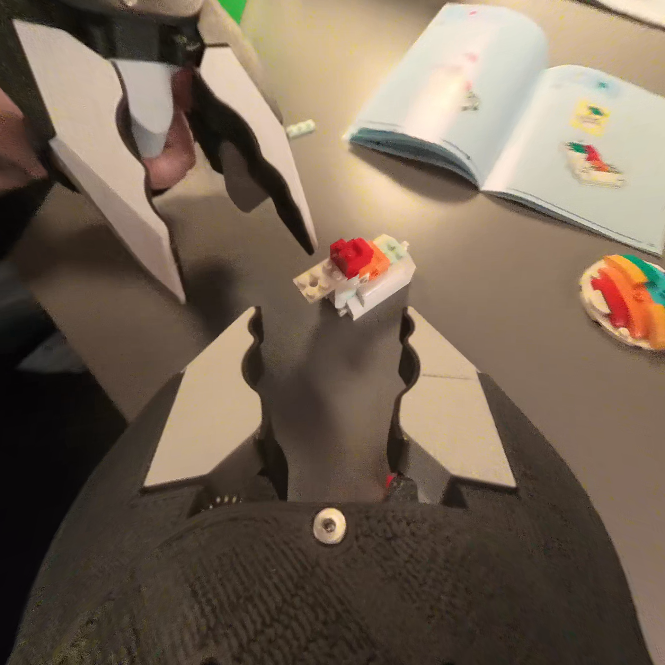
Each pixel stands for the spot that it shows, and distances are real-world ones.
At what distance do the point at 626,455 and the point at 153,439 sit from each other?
21.9 cm

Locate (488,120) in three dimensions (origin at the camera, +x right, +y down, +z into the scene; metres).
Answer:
(0.122, -0.166, 0.218)

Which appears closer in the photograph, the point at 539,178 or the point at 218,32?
the point at 218,32

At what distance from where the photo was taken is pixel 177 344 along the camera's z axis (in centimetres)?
18.2

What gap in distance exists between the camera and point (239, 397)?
82 millimetres

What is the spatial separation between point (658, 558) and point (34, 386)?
1.264 feet

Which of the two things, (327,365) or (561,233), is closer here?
(327,365)

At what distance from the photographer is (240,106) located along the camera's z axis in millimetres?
131

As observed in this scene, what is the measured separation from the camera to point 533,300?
0.598 ft

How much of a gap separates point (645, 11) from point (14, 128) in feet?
1.81

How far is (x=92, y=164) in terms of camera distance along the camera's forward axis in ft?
0.32

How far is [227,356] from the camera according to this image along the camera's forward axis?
0.323 ft

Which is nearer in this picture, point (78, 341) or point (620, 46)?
point (78, 341)

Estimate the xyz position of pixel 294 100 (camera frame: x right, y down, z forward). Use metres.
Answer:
(-0.036, -0.220, 0.264)

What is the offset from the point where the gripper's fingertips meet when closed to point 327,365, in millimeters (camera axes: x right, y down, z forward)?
(-3, 34, 20)

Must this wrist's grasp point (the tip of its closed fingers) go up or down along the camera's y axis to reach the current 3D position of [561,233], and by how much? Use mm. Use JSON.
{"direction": "up", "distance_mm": 58}

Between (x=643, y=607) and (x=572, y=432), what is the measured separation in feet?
0.24

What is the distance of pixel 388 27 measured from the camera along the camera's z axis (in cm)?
30.0

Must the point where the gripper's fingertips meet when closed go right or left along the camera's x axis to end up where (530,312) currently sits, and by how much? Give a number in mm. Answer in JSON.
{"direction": "right", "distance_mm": 128}

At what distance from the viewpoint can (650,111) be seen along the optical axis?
237 mm

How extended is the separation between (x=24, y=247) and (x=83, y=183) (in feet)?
0.62

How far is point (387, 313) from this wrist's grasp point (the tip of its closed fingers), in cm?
4.8

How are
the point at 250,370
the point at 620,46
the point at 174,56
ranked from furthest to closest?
the point at 620,46 > the point at 174,56 > the point at 250,370

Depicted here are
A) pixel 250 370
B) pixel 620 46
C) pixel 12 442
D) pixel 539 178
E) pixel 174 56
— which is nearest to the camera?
pixel 250 370

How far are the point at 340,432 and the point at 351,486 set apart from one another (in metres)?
0.03

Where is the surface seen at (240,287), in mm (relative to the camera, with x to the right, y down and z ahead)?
(-64, -31, 195)

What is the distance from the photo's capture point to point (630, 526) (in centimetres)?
13.7
